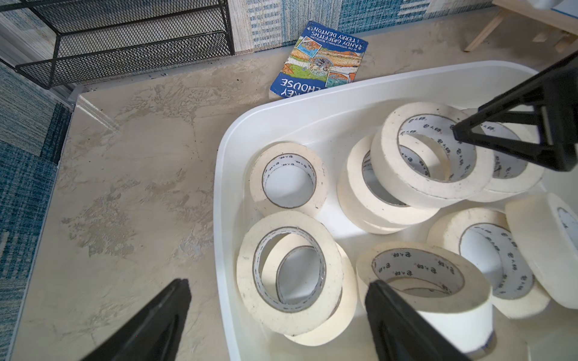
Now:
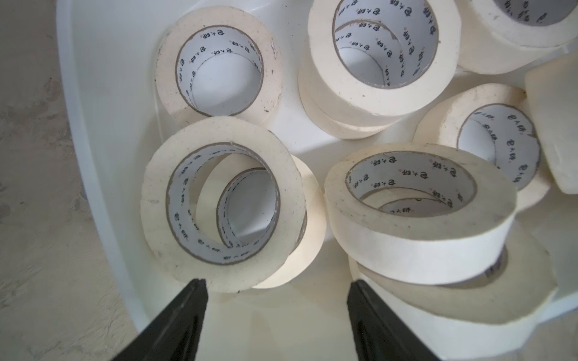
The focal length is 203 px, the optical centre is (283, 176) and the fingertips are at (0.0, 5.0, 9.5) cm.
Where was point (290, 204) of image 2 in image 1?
[333, 274]
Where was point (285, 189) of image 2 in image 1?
[329, 263]
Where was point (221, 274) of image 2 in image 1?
[282, 319]
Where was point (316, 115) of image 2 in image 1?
[350, 214]
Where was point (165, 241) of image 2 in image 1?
[248, 287]
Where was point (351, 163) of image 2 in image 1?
[376, 252]
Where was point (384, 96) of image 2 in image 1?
[397, 211]
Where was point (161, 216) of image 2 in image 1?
[249, 268]
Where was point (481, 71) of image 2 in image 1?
[469, 199]
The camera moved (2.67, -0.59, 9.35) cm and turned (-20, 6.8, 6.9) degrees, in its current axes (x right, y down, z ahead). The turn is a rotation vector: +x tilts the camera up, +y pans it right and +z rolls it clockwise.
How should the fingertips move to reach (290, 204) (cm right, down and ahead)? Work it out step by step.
Match in image 1: (333, 274)
Lens distortion: small
Corrected for the turn = (333, 274) rotated by (20, -6.8, -6.9) degrees = (311, 191)
Disparity in x = 311 - 290 = 21 px
Pixels from centre = 311 - 283 = 28 px
Depth = (focal length * move right - pixels from centre * move ahead) / disparity = (203 * 2.67 - 28 * 9.35) / 21 = (542.01 - 261.8) / 21 = 280.21 / 21 = 13.3 cm
Right of the camera = (x - centre x) * depth / focal length = (290 - 283) * 13.3 / 203 = 0.5 cm
Down from the camera = (y - centre y) * depth / focal length = (204 - 176) * 13.3 / 203 = 1.8 cm
From the fingertips = (right, down, depth) - fingertips = (0.5, 1.8, 13.3) - (0.0, 5.0, 9.5) = (0.5, -3.2, 3.8) cm
Between the fingers? no
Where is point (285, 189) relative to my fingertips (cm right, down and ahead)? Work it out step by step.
Match in image 1: (329, 263)
Lens distortion: small
Corrected for the turn = (329, 263) rotated by (20, -6.8, -6.9) degrees = (307, 182)
Disparity in x = 307 - 285 = 22 px
Pixels from centre = 307 - 283 = 24 px
Depth = (focal length * move right - pixels from centre * move ahead) / disparity = (203 * 2.67 - 24 * 9.35) / 22 = (542.01 - 224.4) / 22 = 317.61 / 22 = 14.4 cm
Right of the camera = (x - centre x) * depth / focal length = (285 - 283) * 14.4 / 203 = 0.1 cm
Down from the camera = (y - centre y) * depth / focal length = (189 - 176) * 14.4 / 203 = 0.9 cm
From the fingertips = (right, down, depth) - fingertips = (0.1, 0.9, 14.4) - (0.0, 5.0, 9.5) = (0.1, -4.1, 4.9) cm
Between the fingers? no
